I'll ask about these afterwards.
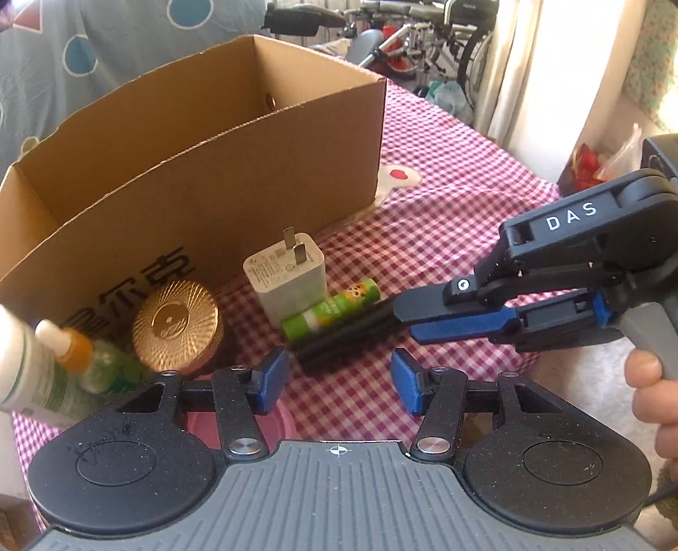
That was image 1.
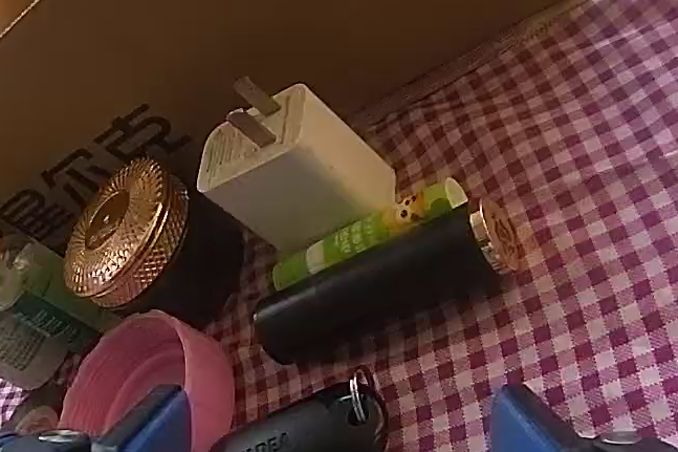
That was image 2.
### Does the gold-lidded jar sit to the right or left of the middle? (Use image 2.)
left

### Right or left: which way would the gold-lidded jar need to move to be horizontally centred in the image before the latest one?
right

